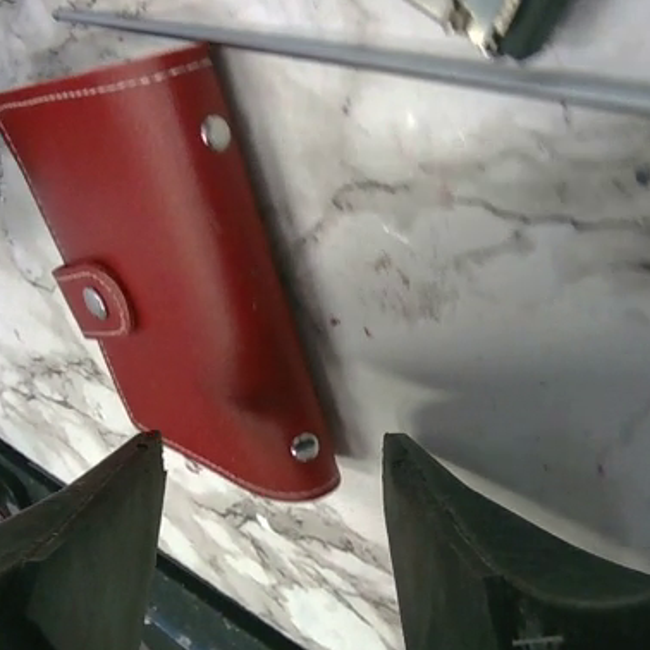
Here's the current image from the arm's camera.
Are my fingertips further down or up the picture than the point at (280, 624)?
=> up
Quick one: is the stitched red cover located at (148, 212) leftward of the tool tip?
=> yes
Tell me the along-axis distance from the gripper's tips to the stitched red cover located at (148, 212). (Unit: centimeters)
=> roughly 3.4 cm
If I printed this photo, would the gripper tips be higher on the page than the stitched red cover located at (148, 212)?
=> no
